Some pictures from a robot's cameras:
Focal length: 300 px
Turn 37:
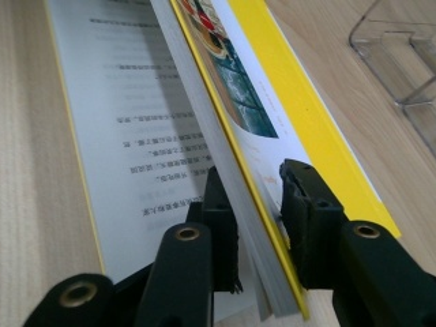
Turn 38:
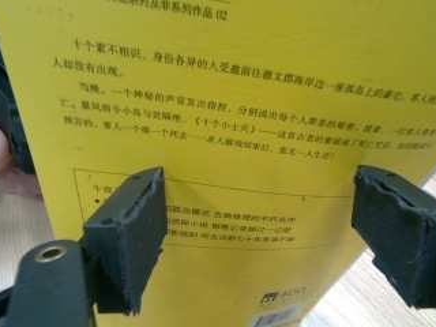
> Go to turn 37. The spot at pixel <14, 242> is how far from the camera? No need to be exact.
11 centimetres.
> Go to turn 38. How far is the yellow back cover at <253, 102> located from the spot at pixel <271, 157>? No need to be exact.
Approximately 2 centimetres.
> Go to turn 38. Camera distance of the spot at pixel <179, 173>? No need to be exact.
That's 11 centimetres.
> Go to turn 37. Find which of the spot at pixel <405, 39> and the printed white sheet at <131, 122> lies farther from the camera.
The spot at pixel <405, 39>, it's more distant.
